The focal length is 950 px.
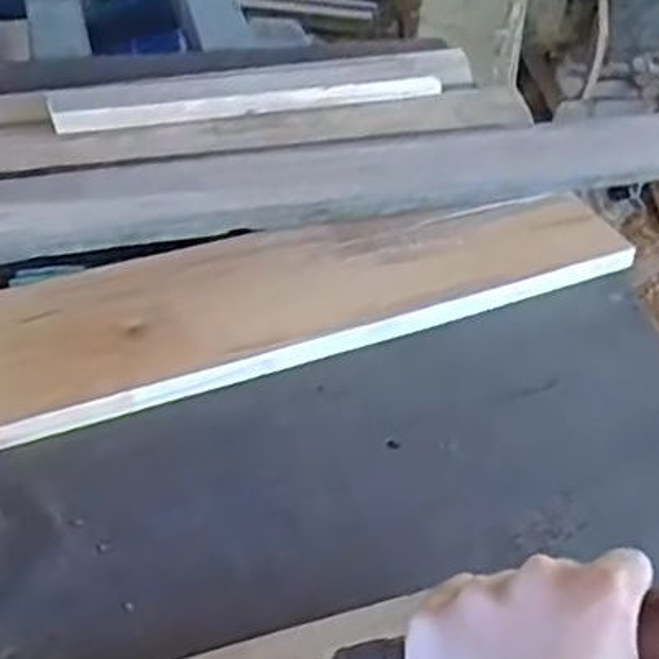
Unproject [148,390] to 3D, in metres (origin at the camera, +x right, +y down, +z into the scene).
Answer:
(-0.092, 0.031, 0.489)

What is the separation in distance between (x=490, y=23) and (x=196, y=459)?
101.7 cm

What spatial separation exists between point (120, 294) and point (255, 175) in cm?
11.8

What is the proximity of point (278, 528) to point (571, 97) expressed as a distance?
4.226 ft

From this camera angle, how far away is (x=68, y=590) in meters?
0.410

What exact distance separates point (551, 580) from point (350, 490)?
178 millimetres

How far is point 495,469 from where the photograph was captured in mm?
478

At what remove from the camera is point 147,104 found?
0.651 meters

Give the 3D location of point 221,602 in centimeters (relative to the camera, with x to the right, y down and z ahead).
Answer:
(-4.7, 11.9, 41.2)

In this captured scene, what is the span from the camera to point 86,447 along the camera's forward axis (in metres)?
0.468

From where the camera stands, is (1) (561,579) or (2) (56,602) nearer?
(1) (561,579)

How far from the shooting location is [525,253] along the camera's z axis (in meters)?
0.587

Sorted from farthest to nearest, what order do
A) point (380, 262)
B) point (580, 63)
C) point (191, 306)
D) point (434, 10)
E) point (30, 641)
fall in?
1. point (580, 63)
2. point (434, 10)
3. point (380, 262)
4. point (191, 306)
5. point (30, 641)

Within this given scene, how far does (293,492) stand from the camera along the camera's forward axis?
1.514 feet

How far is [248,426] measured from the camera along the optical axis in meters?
0.487

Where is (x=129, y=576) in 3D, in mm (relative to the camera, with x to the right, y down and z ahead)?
(-88, 109, 418)

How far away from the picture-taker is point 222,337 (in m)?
0.511

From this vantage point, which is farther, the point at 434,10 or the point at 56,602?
the point at 434,10

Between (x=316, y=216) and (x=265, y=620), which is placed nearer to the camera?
(x=265, y=620)

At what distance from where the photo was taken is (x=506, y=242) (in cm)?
59.7

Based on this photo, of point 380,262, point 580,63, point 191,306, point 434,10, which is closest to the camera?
point 191,306

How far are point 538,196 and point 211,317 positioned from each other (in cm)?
25.2

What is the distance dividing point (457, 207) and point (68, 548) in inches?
13.14
